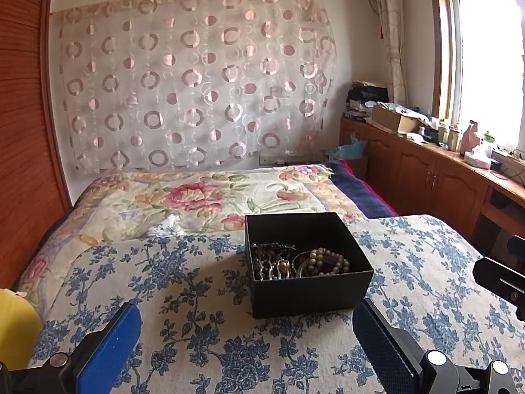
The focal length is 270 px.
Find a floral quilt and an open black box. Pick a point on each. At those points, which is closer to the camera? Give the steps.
Floral quilt: at (214, 199), depth ≈ 118.8 cm
Open black box: at (308, 280), depth ≈ 24.3 cm
Compare the depths: 24.3 < 118.8
Closer to the camera: open black box
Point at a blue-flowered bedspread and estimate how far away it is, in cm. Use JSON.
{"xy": [231, 371], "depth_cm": 21.9}
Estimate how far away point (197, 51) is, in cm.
165.6
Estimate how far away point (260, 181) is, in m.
1.354
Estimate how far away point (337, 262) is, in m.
0.311
